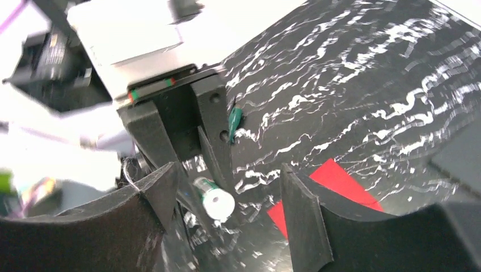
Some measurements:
Tell the distance of the fingers tips to the glue stick seen at (218, 199). Answer in centimetres. Just the number.
4.1
